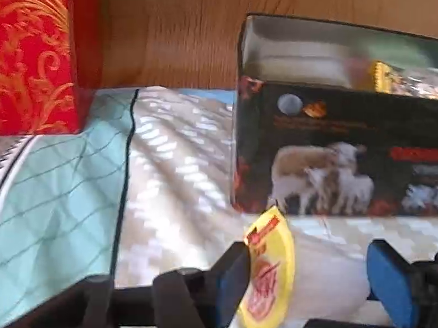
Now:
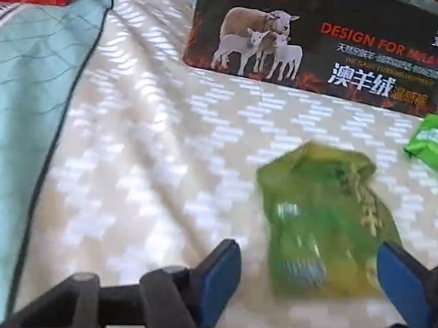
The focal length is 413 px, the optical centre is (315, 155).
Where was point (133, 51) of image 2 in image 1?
[171, 212]
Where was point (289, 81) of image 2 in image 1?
[359, 213]
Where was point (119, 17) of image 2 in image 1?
[145, 150]
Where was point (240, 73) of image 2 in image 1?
[301, 212]
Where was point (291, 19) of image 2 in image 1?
[356, 151]
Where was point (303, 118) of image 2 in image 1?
hidden
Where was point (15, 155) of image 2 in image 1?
out of view
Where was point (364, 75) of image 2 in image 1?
out of view
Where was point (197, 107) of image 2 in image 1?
hidden
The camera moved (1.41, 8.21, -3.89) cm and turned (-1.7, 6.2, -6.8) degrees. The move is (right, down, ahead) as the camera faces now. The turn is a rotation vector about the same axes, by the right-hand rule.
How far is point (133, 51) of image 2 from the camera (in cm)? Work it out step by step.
Same point in image 1: (171, 212)
Lens distortion: too large to triangulate
Depth by eye ≈ 24.6 cm
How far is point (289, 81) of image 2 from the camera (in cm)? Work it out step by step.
Same point in image 1: (359, 213)
Lens distortion: small
Without the rotation = (359, 213) rotated by (1.7, -6.2, 6.8) degrees = (308, 202)
Disparity in y = 202 - 81 = 121 px
Pixels from centre = 202 - 155 = 47 px
Depth = (focal length × move down - pixels from centre × move ahead) / disparity = (413 × 8.21 - 47 × (-3.89)) / 121 = (3390.73 - (-182.83)) / 121 = 3573.56 / 121 = 29.5 cm
